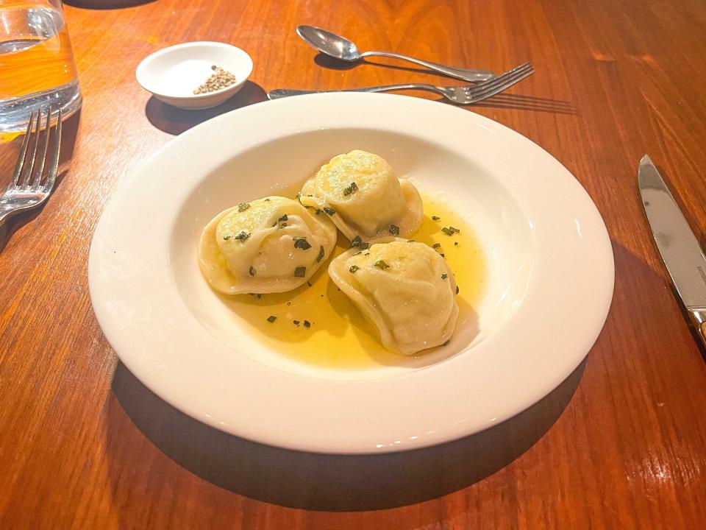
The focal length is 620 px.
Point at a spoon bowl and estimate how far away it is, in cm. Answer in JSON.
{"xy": [329, 43], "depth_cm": 45.1}
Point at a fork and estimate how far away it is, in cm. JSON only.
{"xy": [443, 91], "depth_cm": 41.2}
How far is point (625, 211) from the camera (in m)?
0.342
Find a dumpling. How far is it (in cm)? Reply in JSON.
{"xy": [265, 246], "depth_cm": 31.8}
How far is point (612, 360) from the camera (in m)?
0.280
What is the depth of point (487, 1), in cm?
51.6
